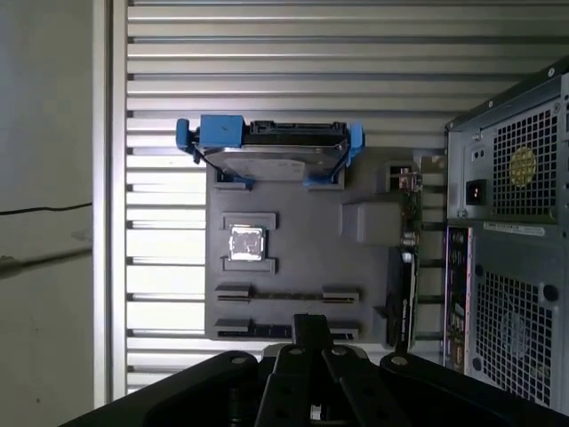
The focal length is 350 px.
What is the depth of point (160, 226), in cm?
37.6
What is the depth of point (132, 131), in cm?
37.6
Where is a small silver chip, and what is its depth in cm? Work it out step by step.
Position in the image: (245, 239)
Edges: (228, 242), (264, 244)
Apparent size = √((264 − 228)² + (244 − 242)²) = 36 px
Physical size ≈ 3.6 cm
Depth = focal length × physical size / apparent size = 350 × 3.6 / 36 = 35.0 cm
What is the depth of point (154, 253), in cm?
37.6
